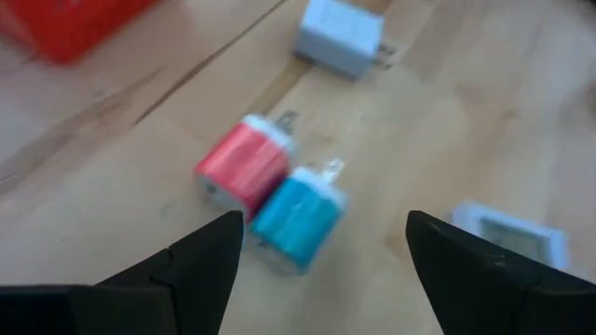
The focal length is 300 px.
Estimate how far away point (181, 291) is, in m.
0.062
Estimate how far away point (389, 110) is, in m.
0.190
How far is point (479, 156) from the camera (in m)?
0.198
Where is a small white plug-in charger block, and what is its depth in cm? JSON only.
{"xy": [340, 33], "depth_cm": 17.1}
